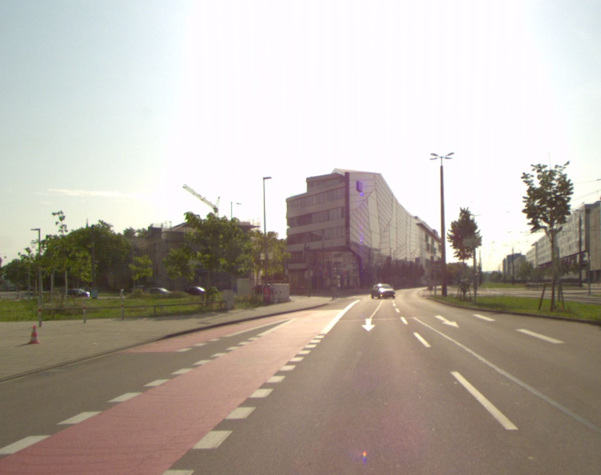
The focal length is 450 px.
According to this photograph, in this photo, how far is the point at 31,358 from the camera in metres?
11.8

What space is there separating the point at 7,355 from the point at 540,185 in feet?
59.3

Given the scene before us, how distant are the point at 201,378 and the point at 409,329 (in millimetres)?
8421

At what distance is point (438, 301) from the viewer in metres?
30.1

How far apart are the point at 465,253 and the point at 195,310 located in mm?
16931

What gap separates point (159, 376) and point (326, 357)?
3.51 metres

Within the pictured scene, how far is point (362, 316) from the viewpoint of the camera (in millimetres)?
20946

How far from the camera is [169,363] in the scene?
34.8 ft

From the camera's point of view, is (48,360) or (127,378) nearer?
(127,378)

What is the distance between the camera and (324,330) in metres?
16.1

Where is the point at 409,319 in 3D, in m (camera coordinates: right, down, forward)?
(4.73, 3.46, 18.42)

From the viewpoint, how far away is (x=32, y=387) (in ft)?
29.0

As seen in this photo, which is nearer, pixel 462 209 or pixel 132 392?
pixel 132 392

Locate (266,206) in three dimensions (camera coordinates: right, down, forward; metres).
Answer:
(-1.99, -1.98, 31.67)

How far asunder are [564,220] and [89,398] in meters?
16.9

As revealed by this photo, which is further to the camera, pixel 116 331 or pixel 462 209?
pixel 462 209

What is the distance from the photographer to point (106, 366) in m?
10.8

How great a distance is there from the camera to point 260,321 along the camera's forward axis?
21.5 m

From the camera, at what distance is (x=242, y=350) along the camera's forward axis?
11910mm

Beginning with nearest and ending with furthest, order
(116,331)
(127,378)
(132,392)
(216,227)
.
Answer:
(132,392)
(127,378)
(116,331)
(216,227)

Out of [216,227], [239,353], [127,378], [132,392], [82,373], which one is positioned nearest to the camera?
[132,392]

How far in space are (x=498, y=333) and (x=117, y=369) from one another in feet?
32.9

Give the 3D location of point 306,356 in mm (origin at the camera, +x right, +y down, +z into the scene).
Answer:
(223, 2803, 10471)
